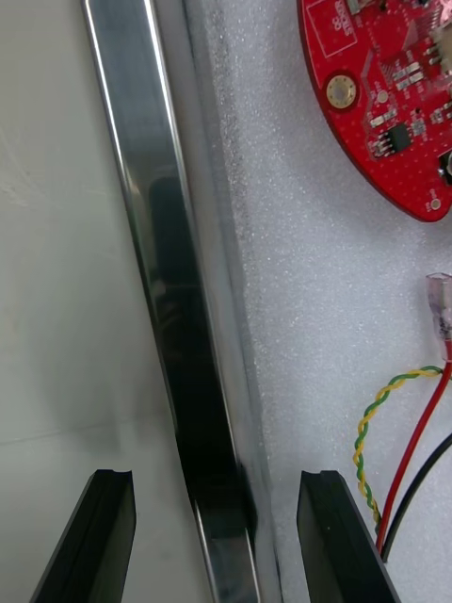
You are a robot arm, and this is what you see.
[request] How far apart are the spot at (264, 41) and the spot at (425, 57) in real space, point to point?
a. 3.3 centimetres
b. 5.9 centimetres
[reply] a
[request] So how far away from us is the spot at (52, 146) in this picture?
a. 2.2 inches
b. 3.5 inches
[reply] b
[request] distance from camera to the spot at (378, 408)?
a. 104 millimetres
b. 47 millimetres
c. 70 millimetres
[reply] a
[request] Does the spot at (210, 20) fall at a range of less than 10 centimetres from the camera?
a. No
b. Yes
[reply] b
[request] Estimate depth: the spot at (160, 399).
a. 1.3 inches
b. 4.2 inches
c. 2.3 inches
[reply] b
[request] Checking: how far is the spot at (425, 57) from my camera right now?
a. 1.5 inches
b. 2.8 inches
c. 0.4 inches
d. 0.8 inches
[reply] b
